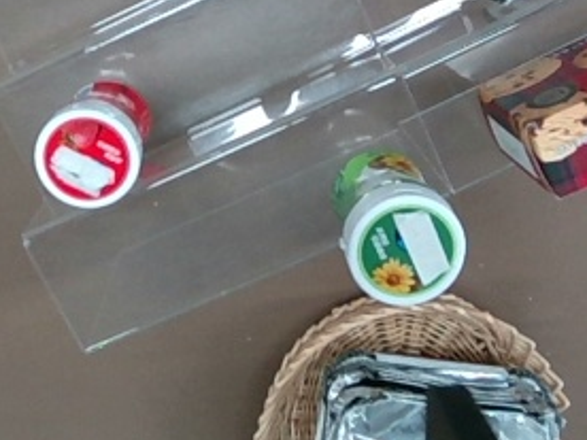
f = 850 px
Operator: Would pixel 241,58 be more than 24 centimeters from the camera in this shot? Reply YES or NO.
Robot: YES
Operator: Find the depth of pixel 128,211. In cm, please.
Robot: It's about 53.4 centimeters away.
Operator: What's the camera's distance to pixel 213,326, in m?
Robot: I'd estimate 0.630 meters.
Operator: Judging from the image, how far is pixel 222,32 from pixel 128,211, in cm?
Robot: Roughly 13.2 centimeters in a straight line.
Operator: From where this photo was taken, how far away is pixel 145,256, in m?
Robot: The depth is 0.501 meters.
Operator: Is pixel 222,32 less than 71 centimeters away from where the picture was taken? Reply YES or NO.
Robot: YES
